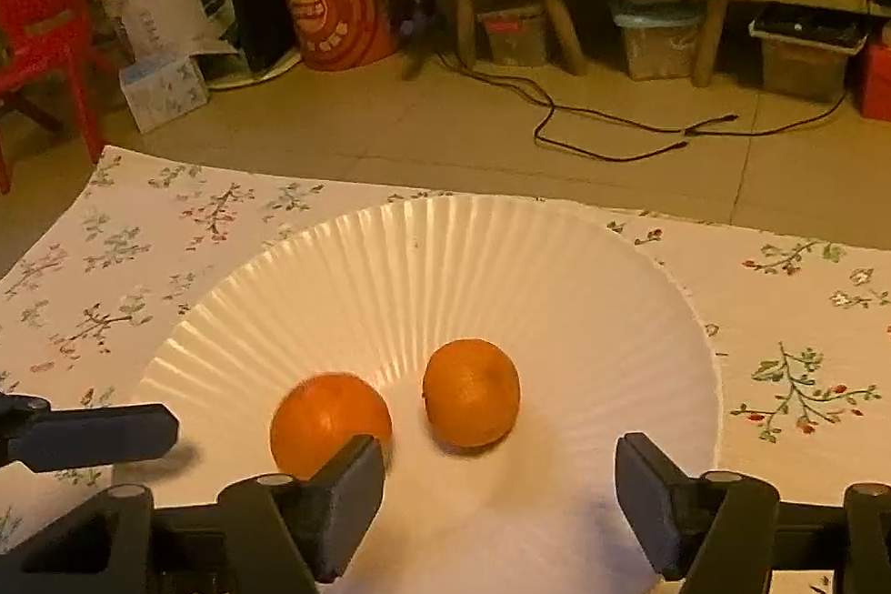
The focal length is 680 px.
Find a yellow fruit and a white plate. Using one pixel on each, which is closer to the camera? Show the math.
Yellow fruit: at (470, 380), depth ~ 22.6 cm
White plate: at (515, 537), depth ~ 20.4 cm
Comparison: 20.4 < 22.6
Closer to the camera: white plate
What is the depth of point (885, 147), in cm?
89.4
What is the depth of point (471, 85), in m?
1.21
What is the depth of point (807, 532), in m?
0.09
